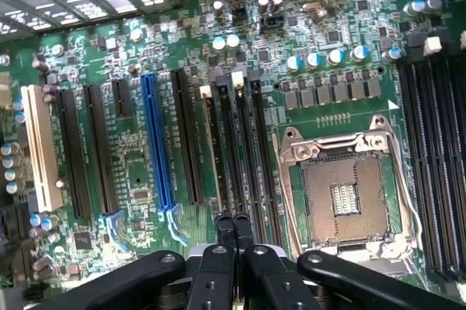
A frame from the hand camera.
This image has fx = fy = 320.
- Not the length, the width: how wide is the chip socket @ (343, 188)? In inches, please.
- approx. 1.9 in
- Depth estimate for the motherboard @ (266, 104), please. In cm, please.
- approx. 20.9 cm
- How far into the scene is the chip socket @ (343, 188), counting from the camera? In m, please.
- approx. 0.204 m
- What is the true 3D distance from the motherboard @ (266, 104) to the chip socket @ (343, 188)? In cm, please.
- approx. 7.4 cm
